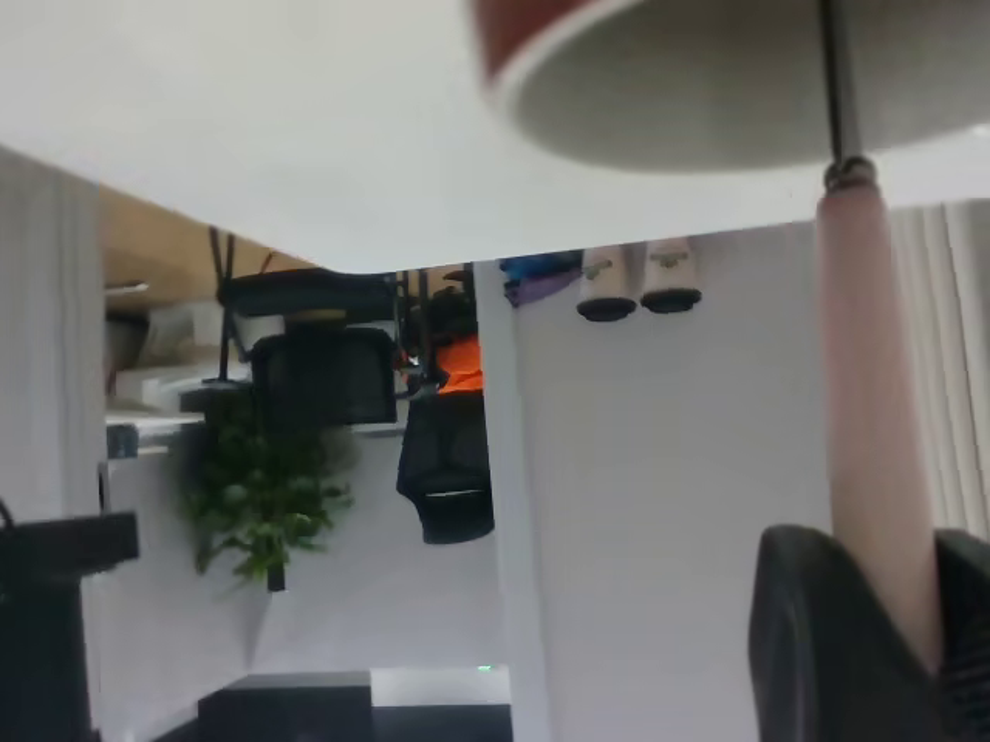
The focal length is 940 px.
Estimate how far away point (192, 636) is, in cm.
372.5
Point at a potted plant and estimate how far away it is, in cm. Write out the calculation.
Position in the image: (263, 498)
Opposite edges: (194, 473), (339, 510)
Apparent size = sqrt((339 - 194)**2 + (510 - 473)**2) = 150 px
Real size ~ 58.1 cm
Distance = focal length * real size / apparent size = 940 * 58.1 / 150 = 364.1 cm
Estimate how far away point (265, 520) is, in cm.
387.5
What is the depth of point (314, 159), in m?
0.444
